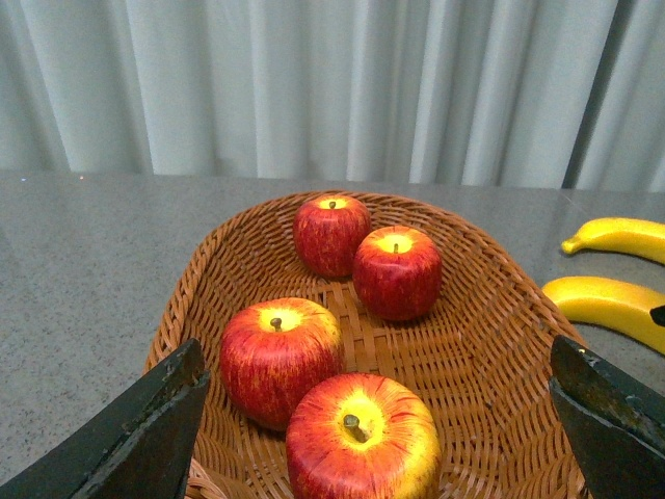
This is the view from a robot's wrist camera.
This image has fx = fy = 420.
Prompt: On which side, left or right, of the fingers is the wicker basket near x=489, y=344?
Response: right

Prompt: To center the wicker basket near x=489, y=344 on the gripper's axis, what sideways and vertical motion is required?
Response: 0.102 m right and 0.128 m down

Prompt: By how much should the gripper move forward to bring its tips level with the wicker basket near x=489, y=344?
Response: roughly 0.141 m

